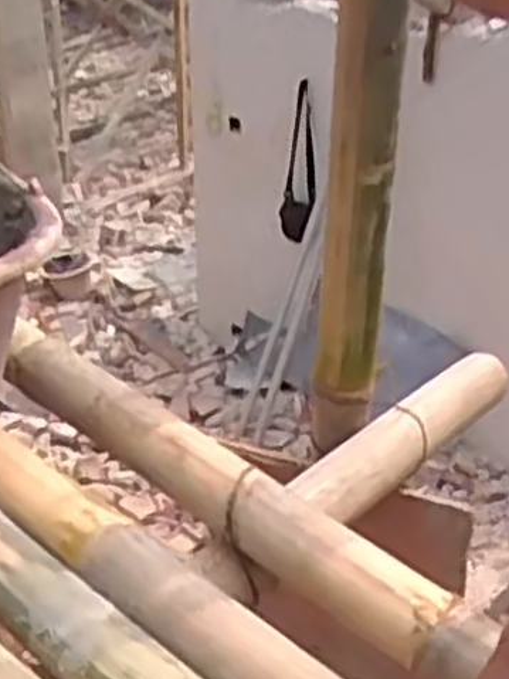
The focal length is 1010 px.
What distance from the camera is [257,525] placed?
736 mm

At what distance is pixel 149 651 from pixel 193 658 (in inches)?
1.20

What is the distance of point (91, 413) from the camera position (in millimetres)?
857

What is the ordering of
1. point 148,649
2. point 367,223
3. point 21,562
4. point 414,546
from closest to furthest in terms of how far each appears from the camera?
point 148,649
point 21,562
point 367,223
point 414,546

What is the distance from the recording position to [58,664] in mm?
624

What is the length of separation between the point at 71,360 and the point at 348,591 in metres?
0.347

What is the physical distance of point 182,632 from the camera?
0.645 m

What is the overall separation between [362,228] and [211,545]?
0.957 feet

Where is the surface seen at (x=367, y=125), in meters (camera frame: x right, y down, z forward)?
(0.089, -0.168, 0.799)

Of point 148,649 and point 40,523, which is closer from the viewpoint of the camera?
point 148,649

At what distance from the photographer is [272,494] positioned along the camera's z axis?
0.756m

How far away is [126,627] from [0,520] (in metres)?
0.133

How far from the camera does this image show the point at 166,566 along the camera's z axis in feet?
2.229

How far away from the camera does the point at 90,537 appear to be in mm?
693

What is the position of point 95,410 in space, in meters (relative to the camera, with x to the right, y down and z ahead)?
(-0.133, 0.060, 0.857)

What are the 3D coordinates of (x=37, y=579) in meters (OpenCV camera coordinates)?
(-0.143, 0.158, 0.671)

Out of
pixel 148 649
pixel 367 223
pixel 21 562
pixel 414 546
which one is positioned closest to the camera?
pixel 148 649

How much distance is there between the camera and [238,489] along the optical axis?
0.759 meters

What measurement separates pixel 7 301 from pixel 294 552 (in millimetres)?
270

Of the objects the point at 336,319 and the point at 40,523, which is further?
the point at 336,319

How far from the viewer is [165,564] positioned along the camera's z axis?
26.75 inches

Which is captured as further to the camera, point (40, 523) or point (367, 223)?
point (367, 223)

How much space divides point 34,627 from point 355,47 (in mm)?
482
